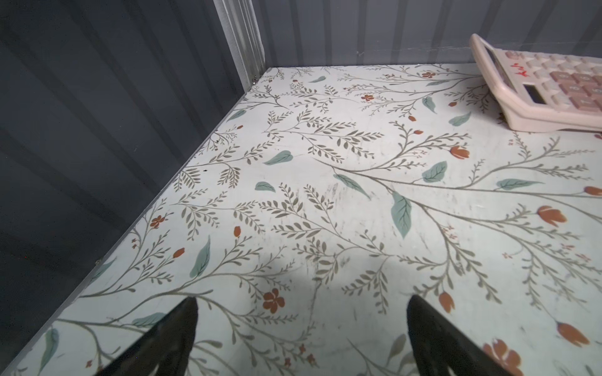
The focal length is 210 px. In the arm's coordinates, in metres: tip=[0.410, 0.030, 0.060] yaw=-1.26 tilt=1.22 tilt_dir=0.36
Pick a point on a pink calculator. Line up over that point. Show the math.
Pink calculator: at (546, 88)
Spot straight below the gripper: (311, 333)
Gap right in the image ≈ 0.229 m
Gap up in the image ≈ 0.165 m
Image right, in the arm's axes = (cos(yaw), sin(yaw)) = (cos(-1.26), sin(-1.26)) = (0.306, -0.952)
Image up, in the arm's axes = (-sin(yaw), cos(yaw)) = (0.952, 0.306)
Move = gap right × image right + gap up × image up = 0.229 × (0.306, -0.952) + 0.165 × (0.952, 0.306) = (0.227, -0.168) m
Goal = tip + move = (0.410, 0.030) + (0.227, -0.168) = (0.637, -0.138) m
Distance to move = √(0.227² + (-0.168)²) = 0.282 m
Lined up before moving (within 0.02 m)? 0.282 ≥ 0.02, so no
